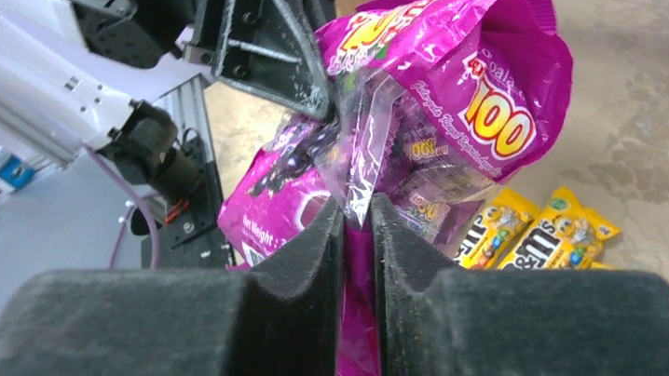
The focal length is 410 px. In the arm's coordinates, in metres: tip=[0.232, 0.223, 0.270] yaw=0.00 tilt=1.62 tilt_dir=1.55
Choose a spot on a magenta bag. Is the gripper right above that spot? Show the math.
Magenta bag: pixel (449, 59)
Spot straight below the gripper: (358, 200)
Offset right in the image ≈ 0.045 m
Offset up in the image ≈ 0.032 m
Image right, in the arm's axes = (cos(yaw), sin(yaw)) = (cos(0.00), sin(0.00)) = (1.000, 0.000)
Image up, in the arm's axes = (-sin(yaw), cos(yaw)) = (0.000, 1.000)
Move = offset right × image right + offset up × image up = 0.045 × (1.000, 0.000) + 0.032 × (0.000, 1.000) = (0.045, 0.032) m
Target = tip + move = (0.232, 0.223) + (0.045, 0.032) = (0.277, 0.255) m
Length of the move = √(0.045² + 0.032²) = 0.055 m
Lined up (within 0.02 m)? 0.055 ≥ 0.02, so no
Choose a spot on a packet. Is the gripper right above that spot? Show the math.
Packet: pixel (559, 245)
Spot straight below the gripper: (358, 200)
Offset right in the image ≈ 0.088 m
Offset up in the image ≈ 0.087 m (measured parallel to the ground, though from here the point appears below the landing spot)
Image right, in the arm's axes = (cos(yaw), sin(yaw)) = (cos(0.00), sin(0.00)) = (1.000, 0.000)
Image up, in the arm's axes = (-sin(yaw), cos(yaw)) = (0.000, 1.000)
Move = offset right × image right + offset up × image up = 0.088 × (1.000, 0.000) + 0.087 × (0.000, 1.000) = (0.088, 0.087) m
Target = tip + move = (0.232, 0.223) + (0.088, 0.087) = (0.320, 0.310) m
Length of the move = √(0.088² + 0.087²) = 0.124 m
Lined up (within 0.02 m)? 0.124 ≥ 0.02, so no
